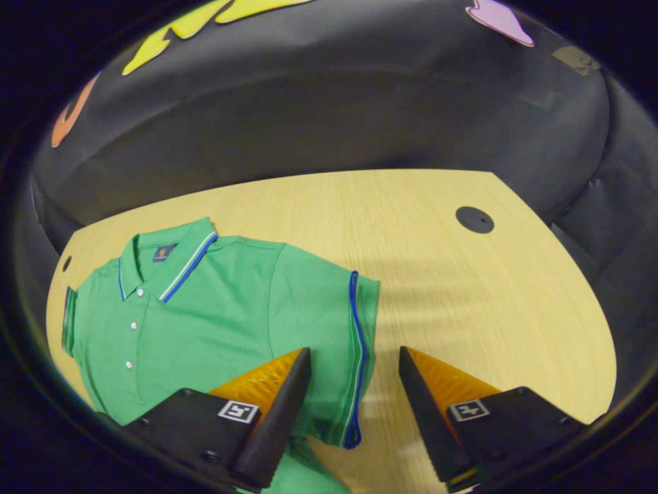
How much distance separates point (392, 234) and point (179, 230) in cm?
28.3

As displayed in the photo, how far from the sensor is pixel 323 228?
263 millimetres

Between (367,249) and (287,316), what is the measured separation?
0.11 meters

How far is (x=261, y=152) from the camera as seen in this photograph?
0.32 metres

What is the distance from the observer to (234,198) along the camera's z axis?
13.04 inches

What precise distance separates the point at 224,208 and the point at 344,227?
0.615 feet

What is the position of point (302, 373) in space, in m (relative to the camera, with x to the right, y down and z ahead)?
(-0.018, 0.086, 0.118)

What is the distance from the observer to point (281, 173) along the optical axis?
357 mm

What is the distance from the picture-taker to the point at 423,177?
33.6 cm

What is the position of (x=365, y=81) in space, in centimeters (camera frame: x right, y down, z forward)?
(4.1, -25.8, 23.0)

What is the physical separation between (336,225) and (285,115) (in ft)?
0.65

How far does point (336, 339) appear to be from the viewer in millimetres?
167

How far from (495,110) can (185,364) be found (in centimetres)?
56.1

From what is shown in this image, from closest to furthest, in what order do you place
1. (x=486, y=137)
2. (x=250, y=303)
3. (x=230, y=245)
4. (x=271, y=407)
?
(x=271, y=407), (x=250, y=303), (x=230, y=245), (x=486, y=137)

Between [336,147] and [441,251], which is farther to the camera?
[336,147]

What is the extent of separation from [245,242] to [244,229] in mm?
30

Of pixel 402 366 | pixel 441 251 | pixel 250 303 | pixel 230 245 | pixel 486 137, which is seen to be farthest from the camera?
pixel 486 137

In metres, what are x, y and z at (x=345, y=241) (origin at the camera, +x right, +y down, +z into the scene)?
(0.017, -0.007, 0.244)

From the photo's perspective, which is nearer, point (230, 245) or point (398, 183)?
point (230, 245)

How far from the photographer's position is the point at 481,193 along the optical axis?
299mm

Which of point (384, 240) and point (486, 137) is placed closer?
point (384, 240)

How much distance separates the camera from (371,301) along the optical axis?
189 millimetres

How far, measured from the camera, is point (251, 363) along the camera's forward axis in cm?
15.1
